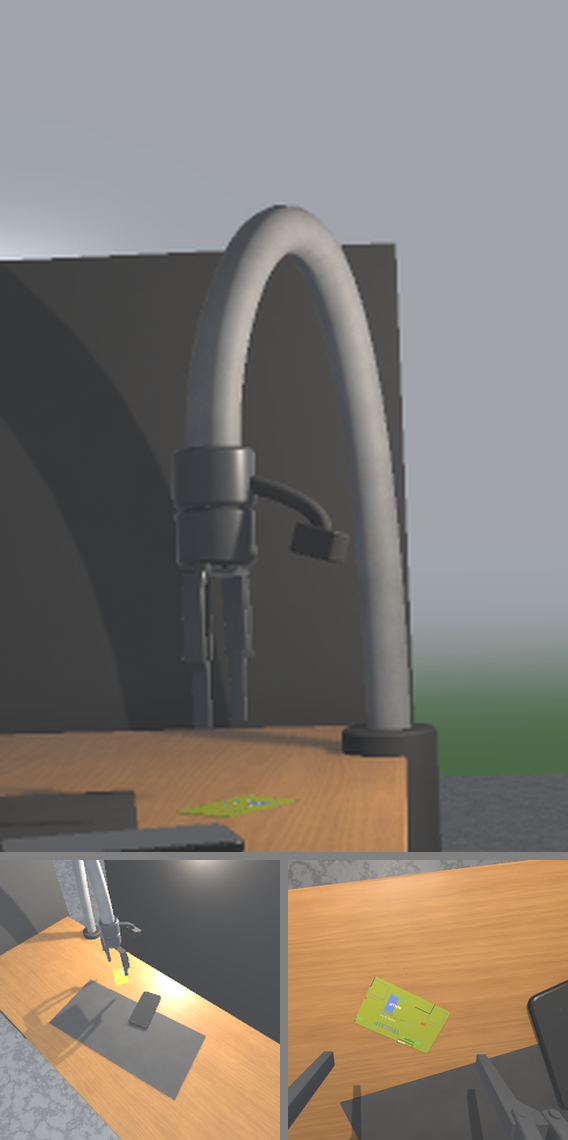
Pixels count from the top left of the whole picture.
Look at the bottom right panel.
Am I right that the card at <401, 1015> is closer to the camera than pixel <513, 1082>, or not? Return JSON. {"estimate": true}
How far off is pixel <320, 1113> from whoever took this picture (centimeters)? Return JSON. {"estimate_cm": 21.8}
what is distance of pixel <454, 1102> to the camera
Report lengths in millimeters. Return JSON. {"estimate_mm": 228}
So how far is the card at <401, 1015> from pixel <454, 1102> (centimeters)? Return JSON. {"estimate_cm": 12.8}
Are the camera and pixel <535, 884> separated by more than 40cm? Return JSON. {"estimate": false}
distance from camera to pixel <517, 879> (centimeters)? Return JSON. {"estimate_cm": 17.2}
